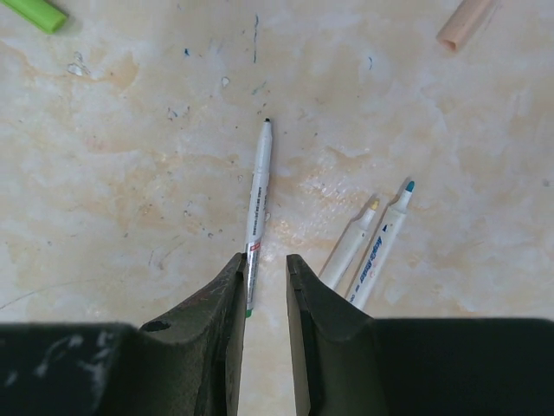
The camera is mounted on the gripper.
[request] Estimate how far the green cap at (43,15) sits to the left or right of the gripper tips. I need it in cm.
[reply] 11.4 cm to the left
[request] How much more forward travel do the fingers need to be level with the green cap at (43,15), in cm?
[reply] ~10.5 cm
